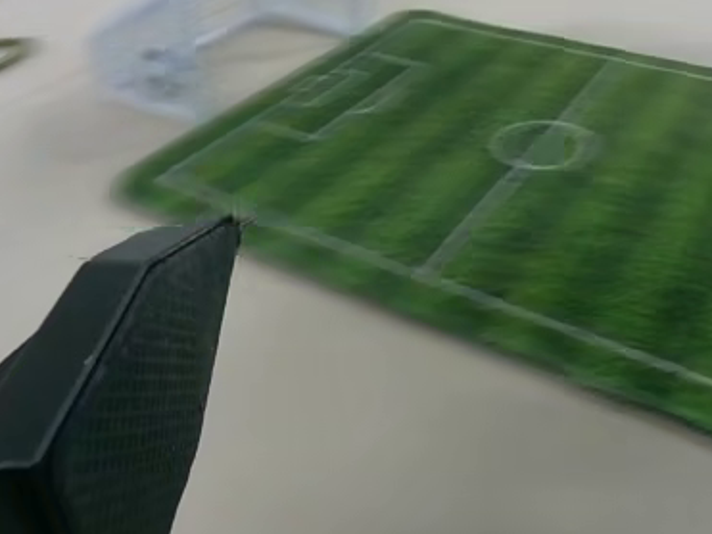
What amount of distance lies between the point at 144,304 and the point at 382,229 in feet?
0.523

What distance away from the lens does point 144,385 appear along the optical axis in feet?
0.245

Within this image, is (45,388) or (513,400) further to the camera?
(513,400)

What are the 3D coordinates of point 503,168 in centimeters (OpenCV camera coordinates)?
(5.0, -3.4, 25.2)

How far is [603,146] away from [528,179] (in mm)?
35

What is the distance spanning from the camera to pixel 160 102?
0.310 m

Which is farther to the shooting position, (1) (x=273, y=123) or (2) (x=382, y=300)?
(1) (x=273, y=123)

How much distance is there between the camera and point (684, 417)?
16.4cm

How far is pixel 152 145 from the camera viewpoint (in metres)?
0.288

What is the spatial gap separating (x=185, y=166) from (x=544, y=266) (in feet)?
0.434

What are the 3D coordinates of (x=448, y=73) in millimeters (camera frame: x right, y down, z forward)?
(39, -82, 315)

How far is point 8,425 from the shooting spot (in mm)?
63

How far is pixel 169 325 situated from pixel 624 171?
7.82 inches

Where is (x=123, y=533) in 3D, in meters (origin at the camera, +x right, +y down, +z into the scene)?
(-0.020, 0.023, 0.071)

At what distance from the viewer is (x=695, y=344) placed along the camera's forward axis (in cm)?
17.9

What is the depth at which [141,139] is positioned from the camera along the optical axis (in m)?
0.293

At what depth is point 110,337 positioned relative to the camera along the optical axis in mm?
70

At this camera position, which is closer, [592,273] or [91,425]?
[91,425]

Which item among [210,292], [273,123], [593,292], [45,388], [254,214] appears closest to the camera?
[45,388]

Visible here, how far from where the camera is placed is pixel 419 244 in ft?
0.732

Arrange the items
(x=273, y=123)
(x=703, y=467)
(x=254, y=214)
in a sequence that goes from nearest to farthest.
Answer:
(x=703, y=467) < (x=254, y=214) < (x=273, y=123)
